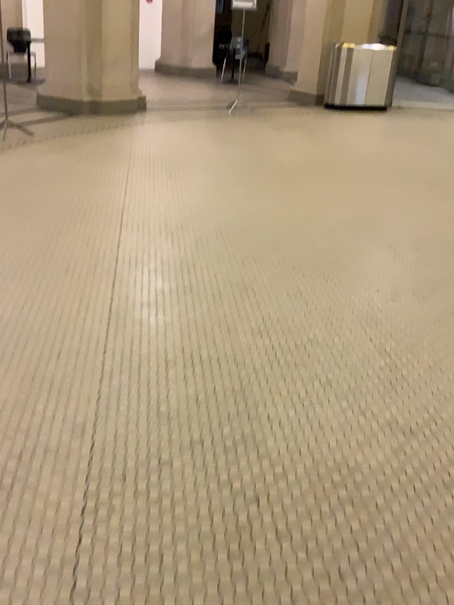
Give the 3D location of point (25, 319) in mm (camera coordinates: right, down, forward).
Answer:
(-999, 86, 3330)

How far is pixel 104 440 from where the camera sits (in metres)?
2.44

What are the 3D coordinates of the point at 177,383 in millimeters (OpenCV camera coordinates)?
(-209, 343, 2854)

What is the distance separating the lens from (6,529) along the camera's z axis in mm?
1994

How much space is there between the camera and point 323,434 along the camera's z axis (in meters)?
2.59

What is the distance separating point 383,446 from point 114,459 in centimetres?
100

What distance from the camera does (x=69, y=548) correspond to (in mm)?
1939

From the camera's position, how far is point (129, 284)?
12.6 feet

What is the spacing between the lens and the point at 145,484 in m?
2.23

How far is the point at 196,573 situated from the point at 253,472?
514 millimetres

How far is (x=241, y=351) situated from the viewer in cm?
317

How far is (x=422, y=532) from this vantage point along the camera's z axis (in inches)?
83.0

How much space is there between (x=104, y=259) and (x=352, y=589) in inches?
110

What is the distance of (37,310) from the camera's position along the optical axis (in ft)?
11.3

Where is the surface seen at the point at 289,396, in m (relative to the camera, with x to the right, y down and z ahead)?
(0.26, 0.39, 2.83)

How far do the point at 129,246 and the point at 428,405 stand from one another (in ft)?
7.59

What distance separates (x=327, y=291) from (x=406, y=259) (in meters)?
0.92
